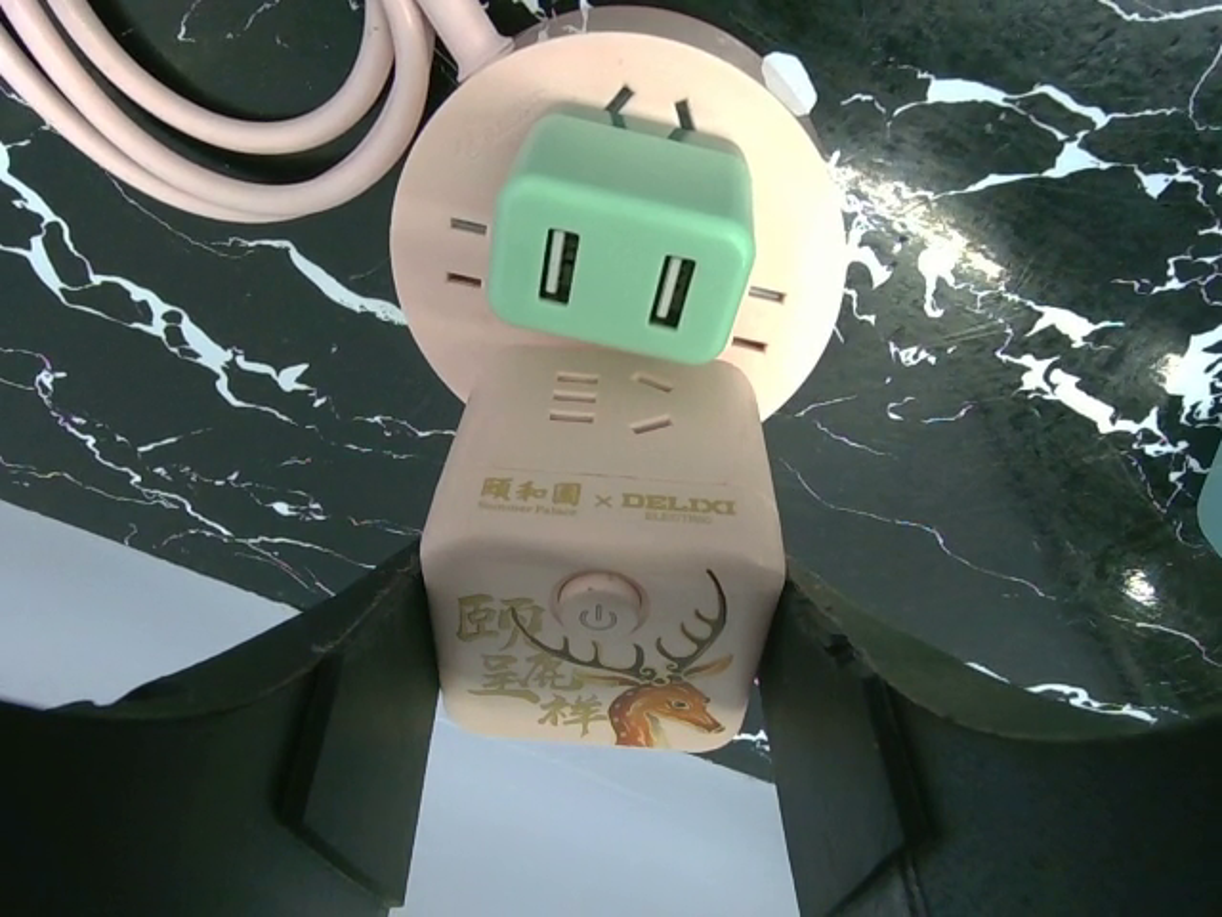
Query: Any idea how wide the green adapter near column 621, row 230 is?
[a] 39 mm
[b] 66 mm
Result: a
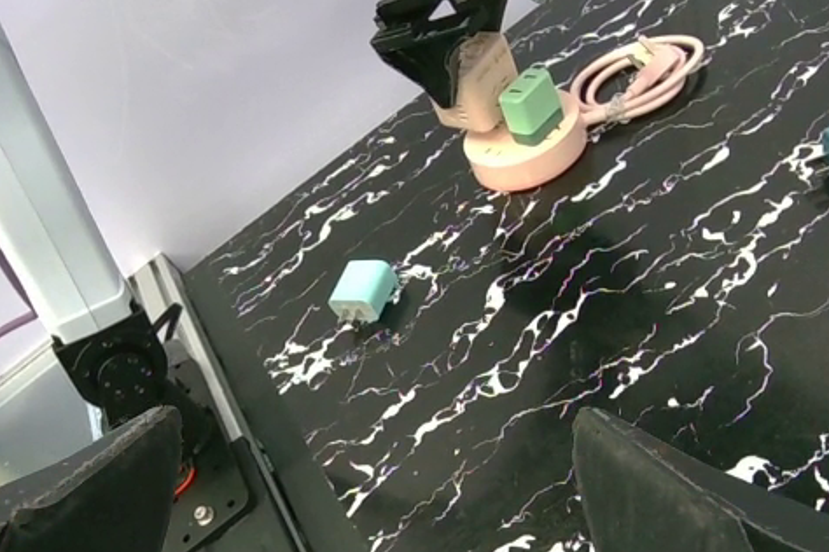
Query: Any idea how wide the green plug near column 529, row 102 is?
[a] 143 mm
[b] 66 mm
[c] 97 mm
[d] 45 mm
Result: d
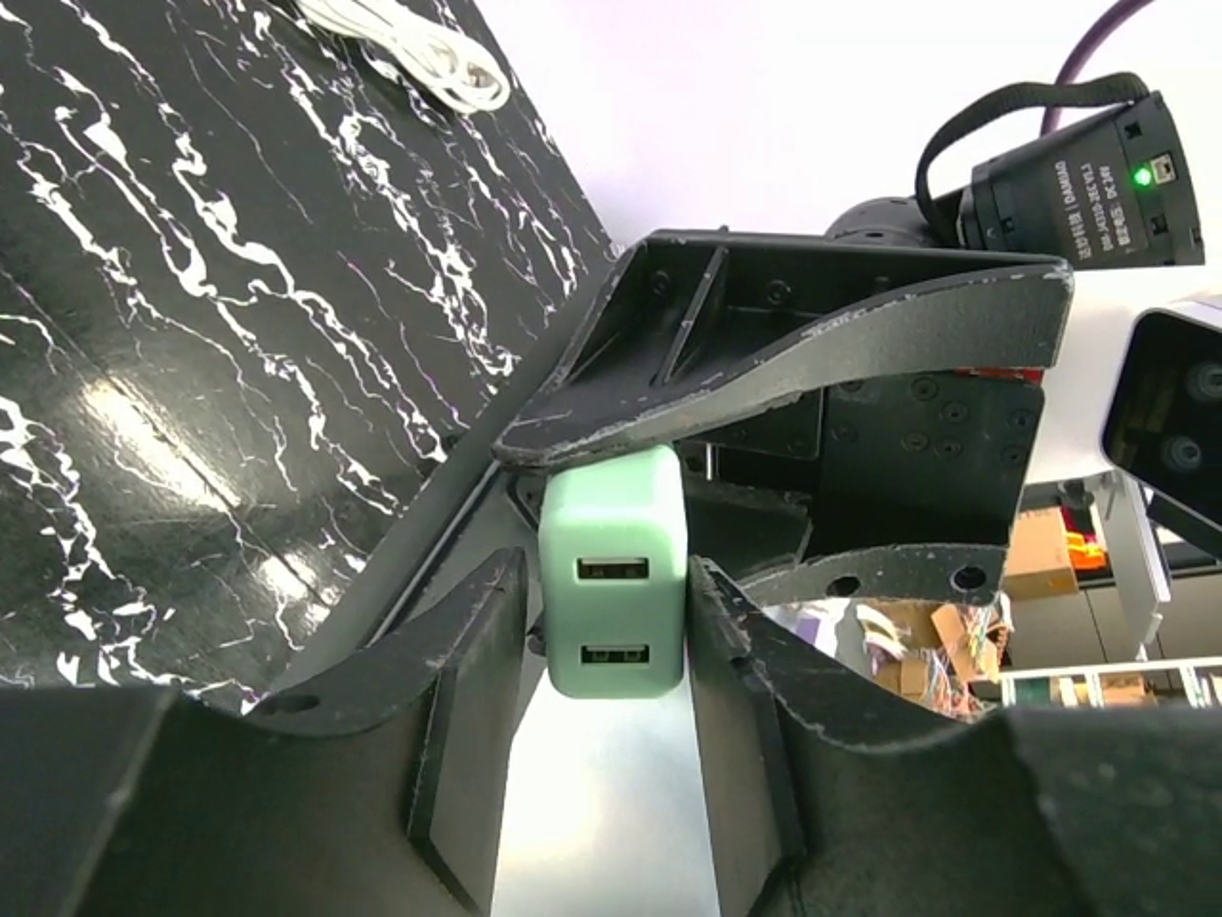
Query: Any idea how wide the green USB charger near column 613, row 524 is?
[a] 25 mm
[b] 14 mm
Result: a
